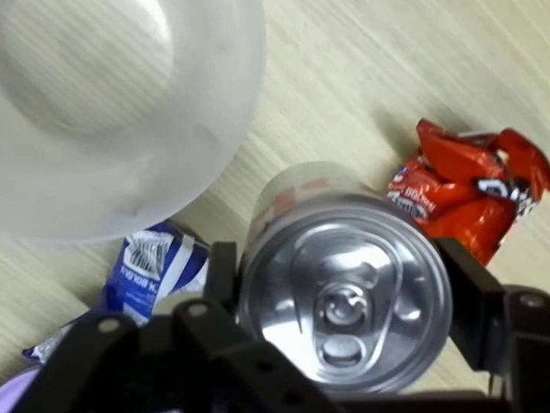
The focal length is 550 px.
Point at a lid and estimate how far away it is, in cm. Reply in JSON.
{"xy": [346, 303], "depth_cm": 14.6}
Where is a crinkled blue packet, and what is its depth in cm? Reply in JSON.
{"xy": [161, 263], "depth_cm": 34.4}
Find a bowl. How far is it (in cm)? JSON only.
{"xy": [53, 61], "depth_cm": 34.9}
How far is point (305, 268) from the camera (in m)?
0.15
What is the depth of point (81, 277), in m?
0.39
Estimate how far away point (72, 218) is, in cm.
29.9
